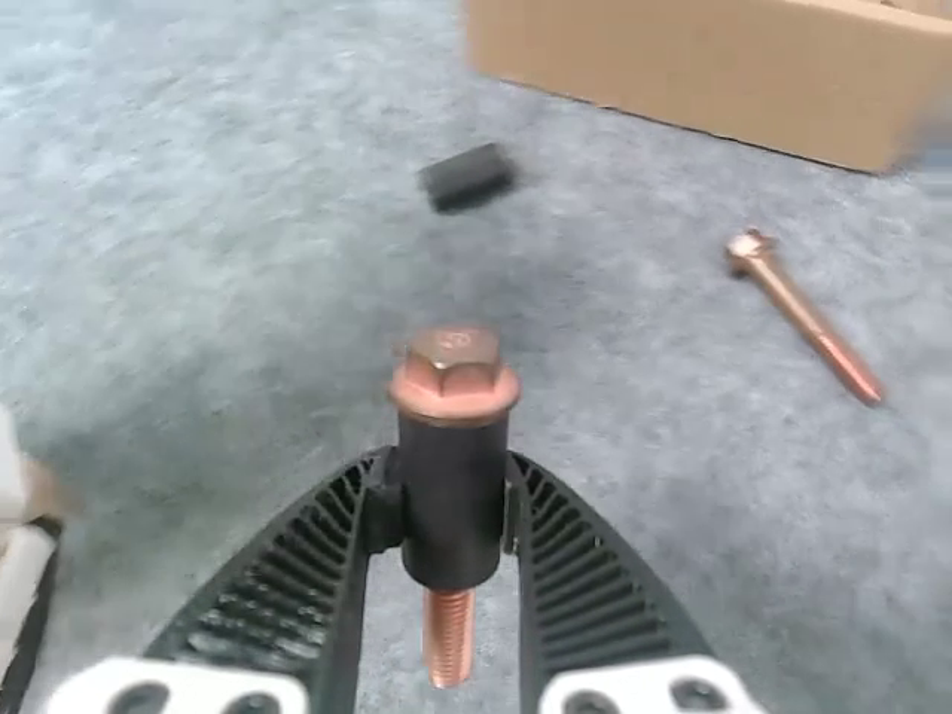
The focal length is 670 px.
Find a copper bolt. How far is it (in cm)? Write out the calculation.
Pixel: (751, 256)
Edge pixels: (734, 238), (878, 382)
Apparent size = √((878 - 734)² + (382 - 238)²) = 204 px
Physical size ≈ 7.1 cm
Depth = focal length × physical size / apparent size = 670 × 7.1 / 204 = 23.3 cm
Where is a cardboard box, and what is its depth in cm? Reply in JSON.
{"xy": [841, 82], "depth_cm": 24.4}
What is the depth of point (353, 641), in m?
0.092
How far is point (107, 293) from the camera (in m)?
0.262
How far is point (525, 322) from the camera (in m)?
0.254
